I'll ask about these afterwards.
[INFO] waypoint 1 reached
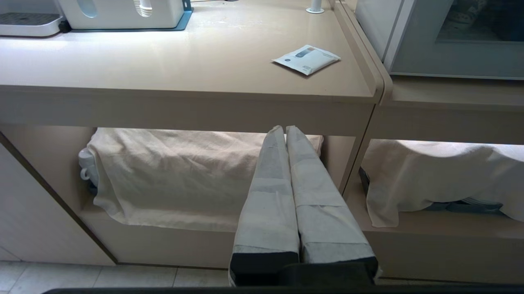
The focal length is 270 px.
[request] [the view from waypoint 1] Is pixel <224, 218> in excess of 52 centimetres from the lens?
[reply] Yes
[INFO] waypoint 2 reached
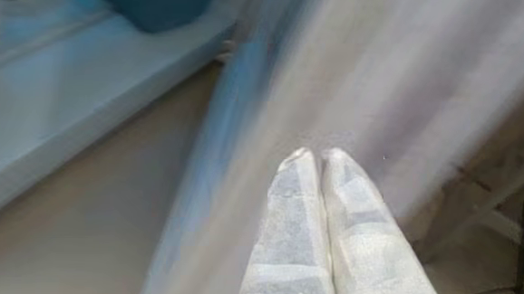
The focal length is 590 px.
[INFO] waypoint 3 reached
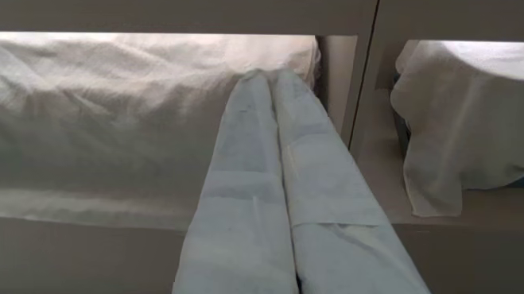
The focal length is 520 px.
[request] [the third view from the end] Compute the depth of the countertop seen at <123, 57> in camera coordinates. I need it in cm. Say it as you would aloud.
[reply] Sixty centimetres
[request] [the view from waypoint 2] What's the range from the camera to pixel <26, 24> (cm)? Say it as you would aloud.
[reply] Forty-one centimetres
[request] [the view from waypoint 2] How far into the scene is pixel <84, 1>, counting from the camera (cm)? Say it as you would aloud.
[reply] Forty-five centimetres
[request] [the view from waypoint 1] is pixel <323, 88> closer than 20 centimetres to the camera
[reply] No
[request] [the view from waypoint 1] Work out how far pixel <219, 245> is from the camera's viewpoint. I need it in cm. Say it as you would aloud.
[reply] Ninety-seven centimetres
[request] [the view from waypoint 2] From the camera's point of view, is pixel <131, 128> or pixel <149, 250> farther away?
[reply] Pixel <131, 128>
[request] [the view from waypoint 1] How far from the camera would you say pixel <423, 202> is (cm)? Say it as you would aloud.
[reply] Eighty-five centimetres
